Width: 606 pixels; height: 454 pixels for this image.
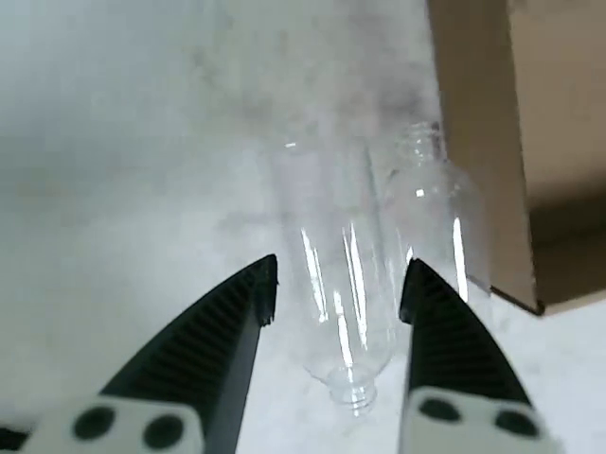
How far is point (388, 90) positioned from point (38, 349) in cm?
18.8

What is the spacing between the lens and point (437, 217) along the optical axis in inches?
7.52

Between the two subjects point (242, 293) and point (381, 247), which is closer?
point (242, 293)

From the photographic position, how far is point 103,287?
18.5cm

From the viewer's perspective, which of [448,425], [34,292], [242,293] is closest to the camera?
[448,425]

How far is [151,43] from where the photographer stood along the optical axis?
0.565 feet

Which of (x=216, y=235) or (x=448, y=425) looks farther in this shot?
(x=216, y=235)

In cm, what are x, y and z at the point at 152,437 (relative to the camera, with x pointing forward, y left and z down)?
(7.2, 2.7, 3.6)

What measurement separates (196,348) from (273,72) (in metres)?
0.127

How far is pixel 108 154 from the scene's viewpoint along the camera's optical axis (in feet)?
0.586

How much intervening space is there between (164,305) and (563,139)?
19.7cm

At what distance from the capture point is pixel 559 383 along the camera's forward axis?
21.5cm

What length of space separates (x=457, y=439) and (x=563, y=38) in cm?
19.5

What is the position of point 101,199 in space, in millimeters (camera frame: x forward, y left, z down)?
(180, 89, -12)

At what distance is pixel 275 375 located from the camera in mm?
197

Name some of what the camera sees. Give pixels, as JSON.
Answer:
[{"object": "uncapped bottle", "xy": [331, 228]}]

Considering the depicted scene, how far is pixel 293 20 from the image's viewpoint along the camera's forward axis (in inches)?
6.94

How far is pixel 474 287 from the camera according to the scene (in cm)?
19.4
